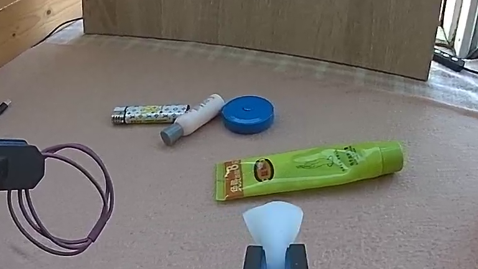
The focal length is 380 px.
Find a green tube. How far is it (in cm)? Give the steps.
Pixel: (310, 168)
Edges: (214, 184), (404, 155)
Span in pixels = sqrt((404 - 214)^2 + (184 - 155)^2) = 192 px
True span: about 15.8 cm
Depth = focal length * true span / span in pixels = 380 * 15.8 / 192 = 31.3 cm
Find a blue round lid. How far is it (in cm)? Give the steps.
Pixel: (248, 114)
Edges: (220, 115), (274, 115)
Span in pixels = 274 - 220 = 54 px
True span: about 5.2 cm
Depth = focal length * true span / span in pixels = 380 * 5.2 / 54 = 36.6 cm
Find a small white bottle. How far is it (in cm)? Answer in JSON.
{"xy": [192, 119], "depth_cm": 35.5}
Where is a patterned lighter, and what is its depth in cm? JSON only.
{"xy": [151, 114], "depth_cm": 37.0}
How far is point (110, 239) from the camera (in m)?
0.265
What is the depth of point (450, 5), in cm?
50.8
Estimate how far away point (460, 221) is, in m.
0.277
